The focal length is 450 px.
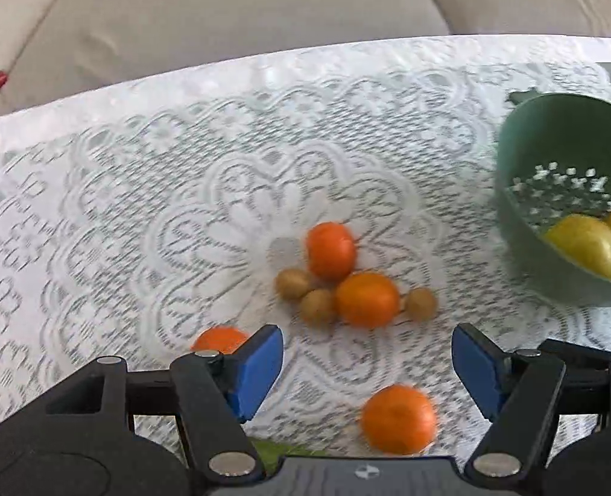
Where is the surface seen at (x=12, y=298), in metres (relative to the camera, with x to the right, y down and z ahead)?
(-0.277, 0.050, 0.357)

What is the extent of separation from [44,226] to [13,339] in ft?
0.394

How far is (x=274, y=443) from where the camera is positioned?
0.846 ft

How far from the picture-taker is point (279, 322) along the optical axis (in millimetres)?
329

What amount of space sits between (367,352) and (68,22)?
0.729 meters

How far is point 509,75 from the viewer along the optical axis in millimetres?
469

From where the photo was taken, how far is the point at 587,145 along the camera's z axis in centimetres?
35.5

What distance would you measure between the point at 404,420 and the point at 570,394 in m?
0.182

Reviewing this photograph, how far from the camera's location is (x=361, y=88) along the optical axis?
46.6cm

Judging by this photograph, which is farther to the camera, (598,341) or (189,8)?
(189,8)

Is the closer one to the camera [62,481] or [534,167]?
[62,481]

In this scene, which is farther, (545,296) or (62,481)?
(545,296)

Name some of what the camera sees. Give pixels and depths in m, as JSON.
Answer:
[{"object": "cloth", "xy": [324, 402], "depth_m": 0.296}]

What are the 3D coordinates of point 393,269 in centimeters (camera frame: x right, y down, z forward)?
(6.8, 1.7, 34.6)

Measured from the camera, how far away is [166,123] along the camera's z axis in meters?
0.460

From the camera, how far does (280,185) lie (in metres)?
0.398

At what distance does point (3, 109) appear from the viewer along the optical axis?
554 mm

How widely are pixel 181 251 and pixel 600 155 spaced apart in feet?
1.289
